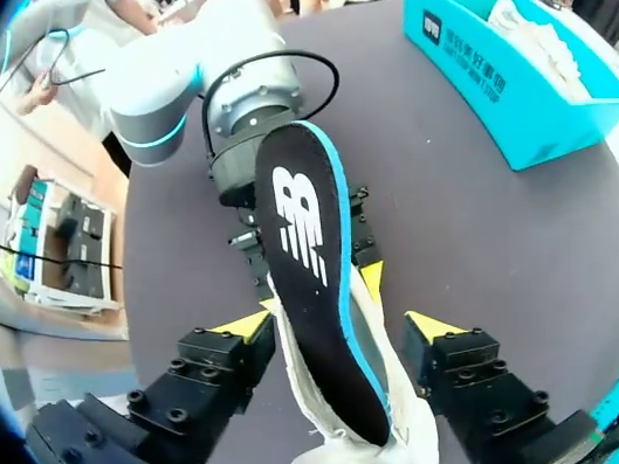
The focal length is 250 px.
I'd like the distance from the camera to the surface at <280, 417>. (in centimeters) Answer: 22.8 cm
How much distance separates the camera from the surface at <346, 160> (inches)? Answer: 11.7 in
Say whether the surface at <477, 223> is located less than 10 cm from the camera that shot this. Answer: No
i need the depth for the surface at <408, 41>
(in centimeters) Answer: 34.4 cm
